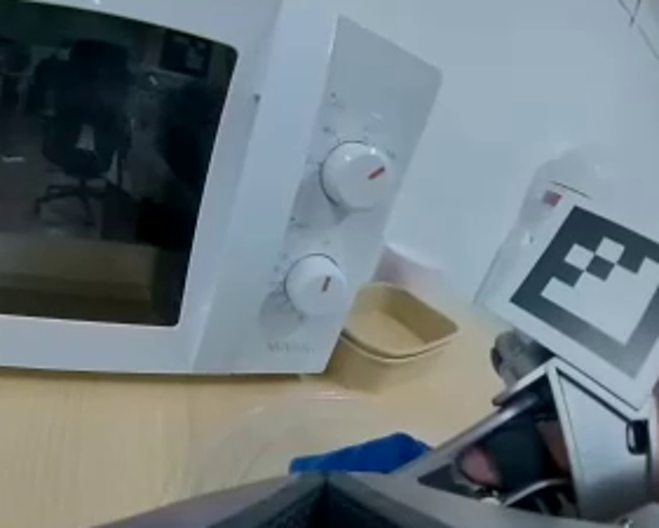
The depth of the point at (x=437, y=12) exceeds that of the white microwave oven seen at (x=22, y=160) by 91.4 centimeters.
Seen from the camera, the point at (x=137, y=299) lies at a depth of 19.6 centimeters.
Relative to the camera, the point at (x=392, y=256) is deeper than the point at (x=270, y=383) by 17.6 centimeters.
Depth-wise, of the point at (x=299, y=496) and the point at (x=456, y=247), the nearer is the point at (x=299, y=496).
